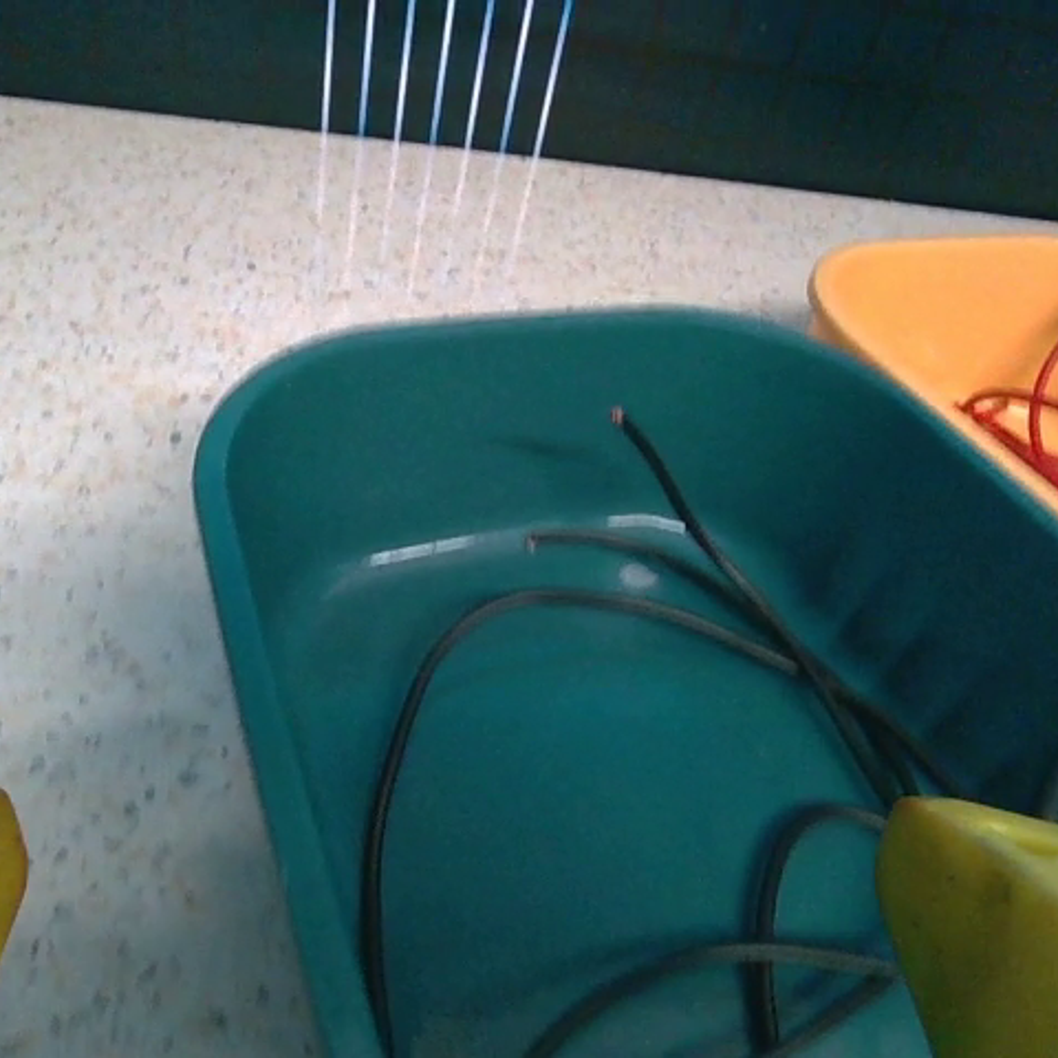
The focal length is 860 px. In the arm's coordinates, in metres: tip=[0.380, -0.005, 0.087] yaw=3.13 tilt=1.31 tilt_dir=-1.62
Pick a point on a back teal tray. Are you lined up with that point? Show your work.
Back teal tray: at (602, 770)
Where the gripper would land, going straight down: (378, 1050)
Gap right in the picture: about 0.045 m
Gap up in the picture: about 0.058 m
Picture right, in the arm's axes = (cos(yaw), sin(yaw)) = (cos(3.13), sin(3.13)) = (-1.000, 0.012)
Picture up, in the arm's axes = (-sin(yaw), cos(yaw)) = (-0.012, -1.000)
Move = gap right * picture right + gap up * picture up = 0.045 * (-1.000, 0.012) + 0.058 * (-0.012, -1.000) = (-0.046, -0.057) m
Goal = tip + move = (0.380, -0.005) + (-0.046, -0.057) = (0.334, -0.062) m
Distance to move = sqrt((-0.046)^2 + (-0.057)^2) = 0.073 m
Lined up (within 0.02 m)? 0.073 >= 0.02, so no
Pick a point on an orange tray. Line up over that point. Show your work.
Orange tray: at (955, 318)
Where the gripper would land, going straight down: (378, 1050)
Gap right in the picture: about 0.177 m
Gap up in the picture: about 0.218 m
Picture right, in the arm's axes = (cos(yaw), sin(yaw)) = (cos(3.13), sin(3.13)) = (-1.000, 0.012)
Picture up, in the arm's axes = (-sin(yaw), cos(yaw)) = (-0.012, -1.000)
Move = gap right * picture right + gap up * picture up = 0.177 * (-1.000, 0.012) + 0.218 * (-0.012, -1.000) = (-0.180, -0.216) m
Goal = tip + move = (0.380, -0.005) + (-0.180, -0.216) = (0.200, -0.221) m
Distance to move = sqrt((-0.180)^2 + (-0.216)^2) = 0.281 m
Lined up before the move (within 0.02 m)? 0.281 >= 0.02, so no
